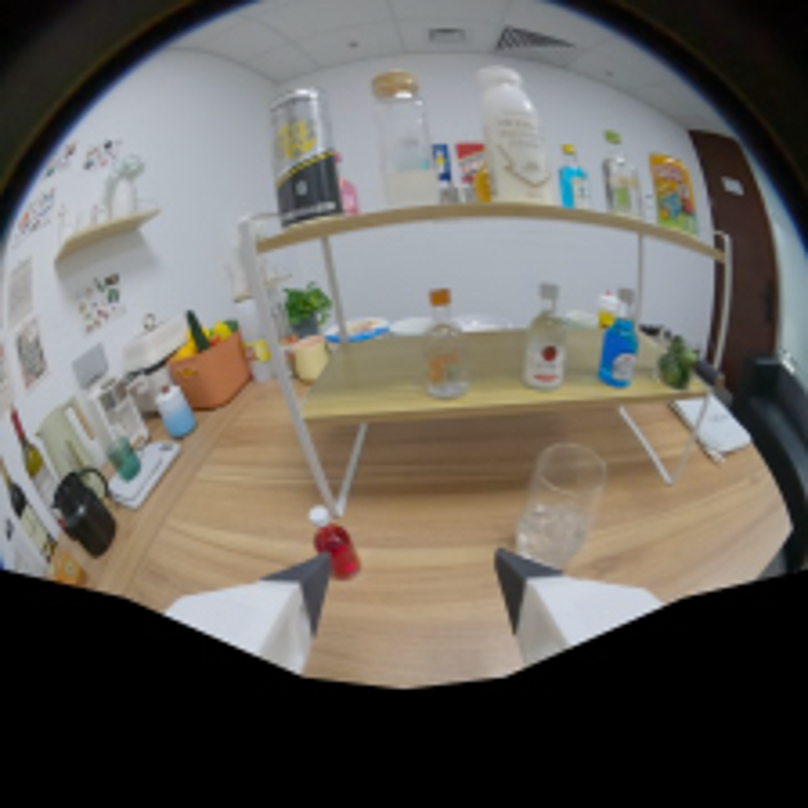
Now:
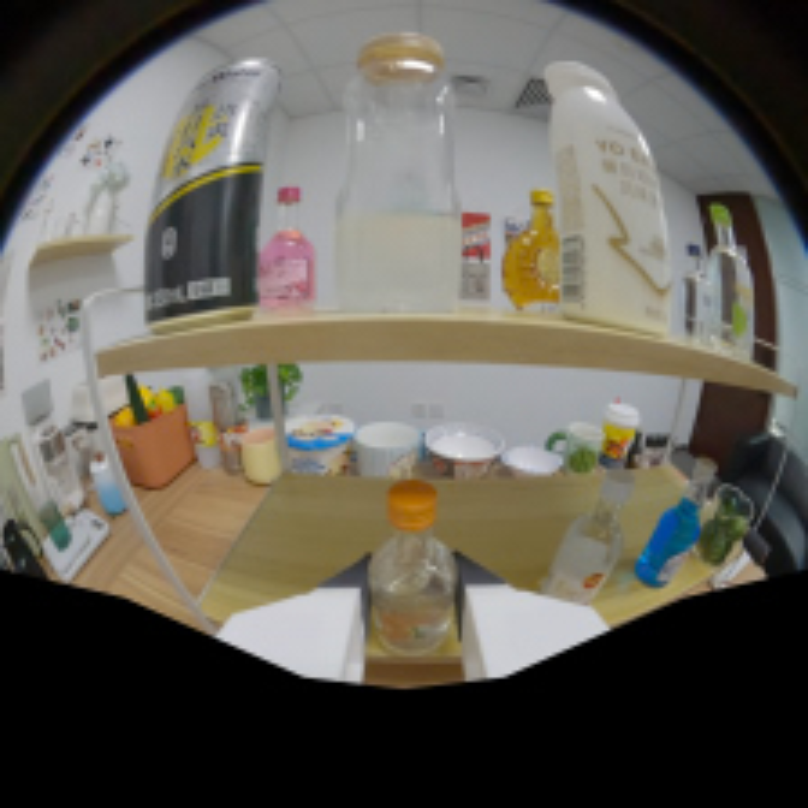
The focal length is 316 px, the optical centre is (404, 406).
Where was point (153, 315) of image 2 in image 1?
[292, 221]
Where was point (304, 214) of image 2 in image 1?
hidden
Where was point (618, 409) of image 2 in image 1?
[608, 299]
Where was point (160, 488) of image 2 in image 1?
[222, 405]
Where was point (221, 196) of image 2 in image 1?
[320, 167]
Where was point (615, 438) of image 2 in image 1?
[608, 323]
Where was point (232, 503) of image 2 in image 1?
[291, 399]
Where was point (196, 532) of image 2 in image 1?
[264, 425]
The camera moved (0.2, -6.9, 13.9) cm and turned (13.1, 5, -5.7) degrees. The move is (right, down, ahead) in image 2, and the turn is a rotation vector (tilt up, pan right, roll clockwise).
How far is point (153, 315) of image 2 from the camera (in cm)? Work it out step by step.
In image 1: (292, 221)
Lens distortion: too large to triangulate
Depth by eye: about 8.8 cm
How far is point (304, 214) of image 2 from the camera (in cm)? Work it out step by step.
In image 1: hidden, so can't triangulate
Depth by eye: about 164.2 cm
